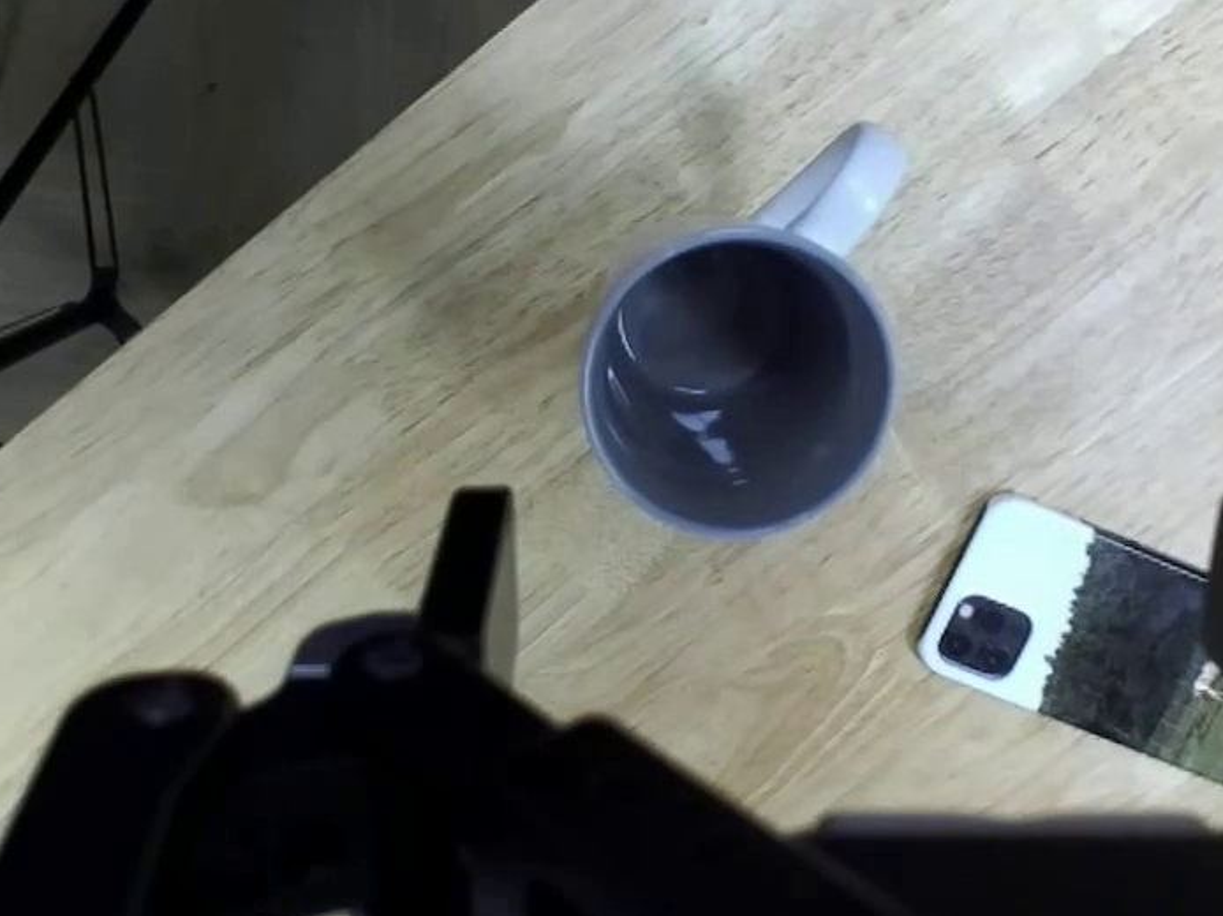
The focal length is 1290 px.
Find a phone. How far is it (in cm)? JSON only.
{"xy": [1088, 640], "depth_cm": 48.9}
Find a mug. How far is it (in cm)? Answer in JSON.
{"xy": [739, 381], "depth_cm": 46.5}
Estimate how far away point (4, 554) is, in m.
0.48
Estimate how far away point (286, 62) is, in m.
1.11
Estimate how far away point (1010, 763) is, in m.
0.51
